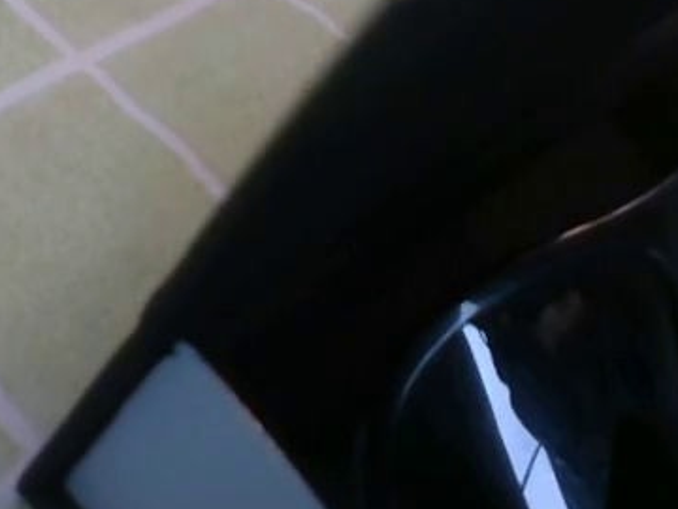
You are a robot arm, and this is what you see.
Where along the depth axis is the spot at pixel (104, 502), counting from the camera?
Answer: Roughly 11.9 cm
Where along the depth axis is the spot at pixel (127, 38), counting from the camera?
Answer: Roughly 16.9 cm
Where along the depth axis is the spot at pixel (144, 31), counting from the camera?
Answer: Roughly 17.2 cm
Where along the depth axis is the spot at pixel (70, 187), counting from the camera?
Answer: Roughly 14.7 cm
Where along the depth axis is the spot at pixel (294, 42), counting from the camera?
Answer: Roughly 18.9 cm
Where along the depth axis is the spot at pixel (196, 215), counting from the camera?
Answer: Roughly 15.5 cm
